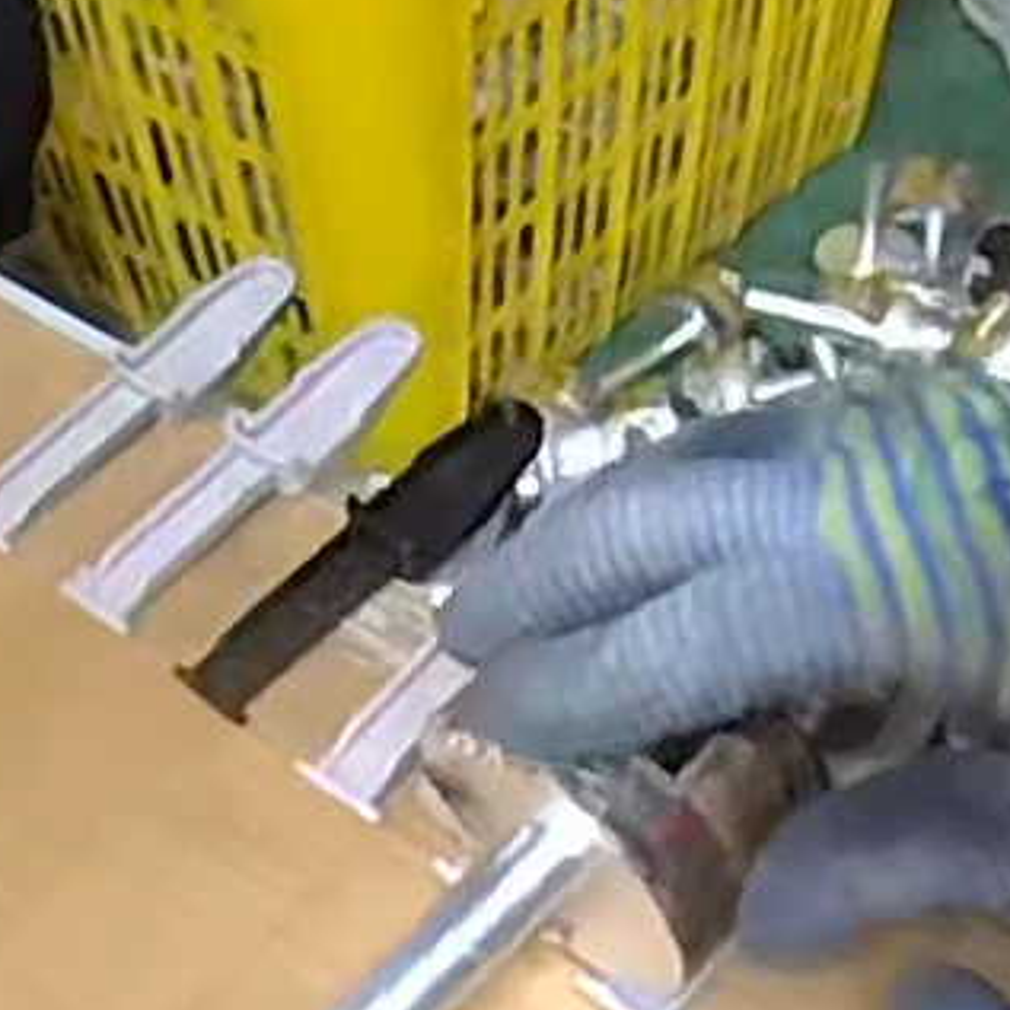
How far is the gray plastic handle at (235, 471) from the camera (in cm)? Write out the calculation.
Opposite edges: (79, 607), (419, 336)
Physical span ≈ 10.2 cm
Span in pixels = √((419 - 79)² + (607 - 336)²) = 435 px
Focal length ≈ 1840 px
Depth = focal length × physical span / span in pixels = 1840 × 10.2 / 435 = 43.1 cm
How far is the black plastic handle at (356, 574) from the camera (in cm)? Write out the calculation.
Opposite edges: (191, 692), (544, 421)
Physical span ≈ 10.0 cm
Span in pixels = √((544 - 191)² + (692 - 421)²) = 445 px
Depth = focal length × physical span / span in pixels = 1840 × 10.0 / 445 = 41.3 cm
